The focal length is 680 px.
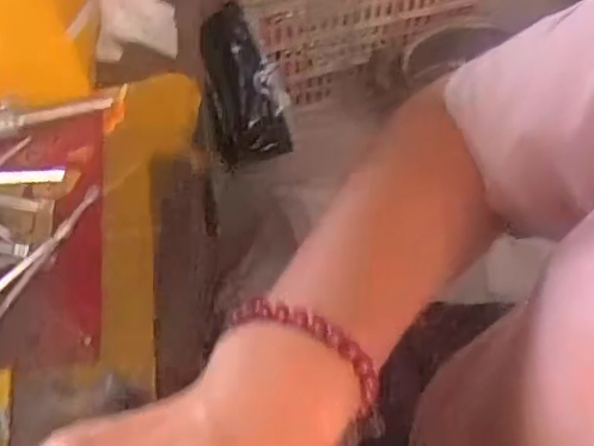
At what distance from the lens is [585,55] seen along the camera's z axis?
0.942 feet

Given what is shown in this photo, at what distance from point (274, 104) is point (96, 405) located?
73.9 centimetres

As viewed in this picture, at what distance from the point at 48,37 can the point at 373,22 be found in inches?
33.47

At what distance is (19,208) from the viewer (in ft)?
1.165

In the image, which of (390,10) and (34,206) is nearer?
(34,206)

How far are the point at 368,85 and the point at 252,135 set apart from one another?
340 millimetres

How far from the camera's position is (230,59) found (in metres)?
0.940

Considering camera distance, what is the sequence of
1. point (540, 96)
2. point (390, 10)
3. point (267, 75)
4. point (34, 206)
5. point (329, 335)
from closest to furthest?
1. point (329, 335)
2. point (540, 96)
3. point (34, 206)
4. point (267, 75)
5. point (390, 10)

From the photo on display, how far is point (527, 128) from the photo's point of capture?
0.994 ft

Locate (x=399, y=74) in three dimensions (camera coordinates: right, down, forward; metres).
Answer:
(0.184, -0.268, 1.231)

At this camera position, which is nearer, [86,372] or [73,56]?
[86,372]

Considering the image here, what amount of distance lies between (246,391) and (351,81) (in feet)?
3.332

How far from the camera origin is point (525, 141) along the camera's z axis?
1.007ft

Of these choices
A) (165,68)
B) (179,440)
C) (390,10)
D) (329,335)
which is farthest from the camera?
(390,10)

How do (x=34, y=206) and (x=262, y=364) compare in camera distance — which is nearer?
(x=262, y=364)

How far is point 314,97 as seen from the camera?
1.201 metres

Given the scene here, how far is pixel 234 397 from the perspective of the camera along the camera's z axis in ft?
0.840

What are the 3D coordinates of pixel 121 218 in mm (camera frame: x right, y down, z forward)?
(-96, -3, 364)

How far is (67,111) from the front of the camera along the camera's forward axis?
399 mm

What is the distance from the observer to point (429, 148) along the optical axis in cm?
33.9

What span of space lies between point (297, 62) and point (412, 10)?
21.2 centimetres

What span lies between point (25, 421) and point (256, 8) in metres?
0.833

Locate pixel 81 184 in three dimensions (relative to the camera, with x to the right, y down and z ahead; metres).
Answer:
(-0.118, -0.021, 0.362)
